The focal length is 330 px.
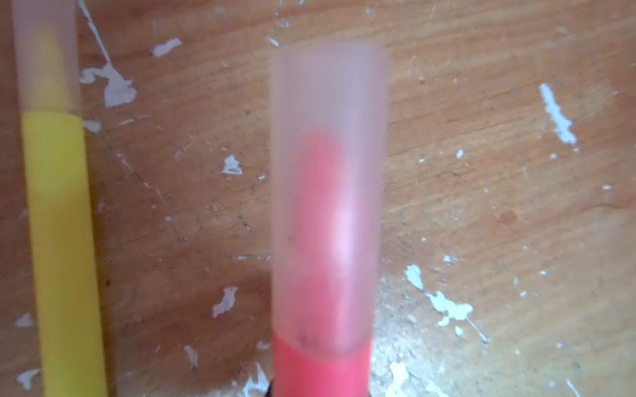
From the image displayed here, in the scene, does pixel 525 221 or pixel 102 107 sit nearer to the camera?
pixel 102 107

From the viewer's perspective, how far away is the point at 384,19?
0.131 meters

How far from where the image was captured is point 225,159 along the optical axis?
0.118m

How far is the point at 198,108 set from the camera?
0.116 m

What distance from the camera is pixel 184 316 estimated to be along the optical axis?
115 millimetres

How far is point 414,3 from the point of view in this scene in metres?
0.133

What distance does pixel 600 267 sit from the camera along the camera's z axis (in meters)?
0.153

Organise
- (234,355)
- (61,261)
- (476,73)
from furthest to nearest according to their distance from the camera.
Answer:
(476,73) → (234,355) → (61,261)

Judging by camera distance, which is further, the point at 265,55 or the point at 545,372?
the point at 545,372

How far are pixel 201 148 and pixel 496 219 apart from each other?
0.120 meters

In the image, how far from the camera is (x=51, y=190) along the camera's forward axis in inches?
3.81

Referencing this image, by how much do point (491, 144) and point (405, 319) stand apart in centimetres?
7.5

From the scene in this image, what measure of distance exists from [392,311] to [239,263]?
0.061 m

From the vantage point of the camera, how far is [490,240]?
0.462 ft

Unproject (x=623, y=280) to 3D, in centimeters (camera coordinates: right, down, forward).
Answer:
(13.9, 3.5, 15.6)

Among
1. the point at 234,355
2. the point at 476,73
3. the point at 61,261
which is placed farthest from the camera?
the point at 476,73

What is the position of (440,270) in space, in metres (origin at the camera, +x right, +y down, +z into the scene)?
(0.049, 0.027, 0.136)

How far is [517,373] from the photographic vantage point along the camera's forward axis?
0.144 m

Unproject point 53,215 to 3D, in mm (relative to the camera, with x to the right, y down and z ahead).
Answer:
(-78, 5, 97)

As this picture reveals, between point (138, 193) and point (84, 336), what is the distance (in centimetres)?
4.4

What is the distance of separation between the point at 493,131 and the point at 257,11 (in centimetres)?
10.3

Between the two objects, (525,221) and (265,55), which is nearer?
(265,55)
